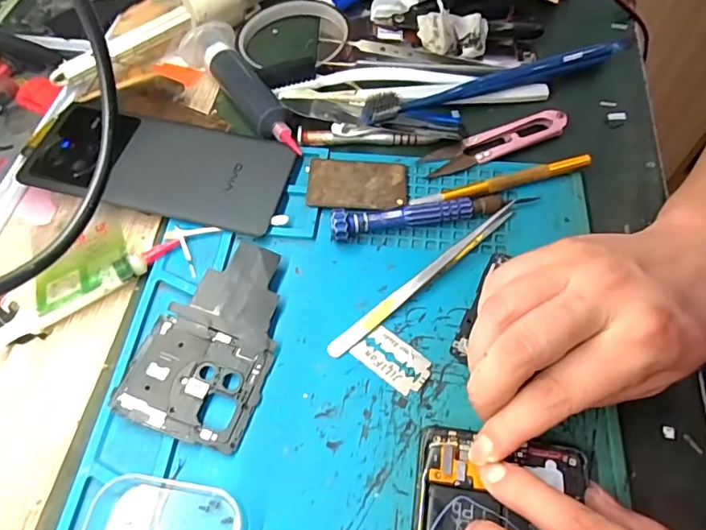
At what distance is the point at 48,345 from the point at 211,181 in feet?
0.422

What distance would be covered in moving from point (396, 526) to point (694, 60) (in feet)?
3.124

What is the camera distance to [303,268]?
11.47 inches

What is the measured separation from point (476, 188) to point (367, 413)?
149 millimetres

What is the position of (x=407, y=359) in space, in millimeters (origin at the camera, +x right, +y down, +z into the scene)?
(28, 48, 259)

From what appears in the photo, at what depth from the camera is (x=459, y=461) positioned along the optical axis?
0.228 m

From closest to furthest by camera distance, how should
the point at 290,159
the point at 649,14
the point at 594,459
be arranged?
the point at 594,459 < the point at 290,159 < the point at 649,14

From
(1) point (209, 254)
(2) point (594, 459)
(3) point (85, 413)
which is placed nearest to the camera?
(2) point (594, 459)

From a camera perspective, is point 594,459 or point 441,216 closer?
point 594,459

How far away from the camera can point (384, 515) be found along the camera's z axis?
224 mm

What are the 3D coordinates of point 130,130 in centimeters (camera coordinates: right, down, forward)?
(-14.7, -8.9, 33.3)

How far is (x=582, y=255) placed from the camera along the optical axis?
0.226 meters

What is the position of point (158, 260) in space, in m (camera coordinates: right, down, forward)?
(-0.111, -0.003, 0.289)

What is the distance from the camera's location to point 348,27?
38.7 centimetres

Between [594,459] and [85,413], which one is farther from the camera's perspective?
[85,413]

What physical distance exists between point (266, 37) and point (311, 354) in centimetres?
27.2

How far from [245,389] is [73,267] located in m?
0.124

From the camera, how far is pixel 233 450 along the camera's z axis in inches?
9.38

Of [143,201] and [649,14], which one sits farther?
[649,14]

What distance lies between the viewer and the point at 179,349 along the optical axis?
25.8 centimetres

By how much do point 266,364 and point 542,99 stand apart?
0.257 meters

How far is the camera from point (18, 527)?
23.1 centimetres

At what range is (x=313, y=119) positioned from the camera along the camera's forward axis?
1.076 feet
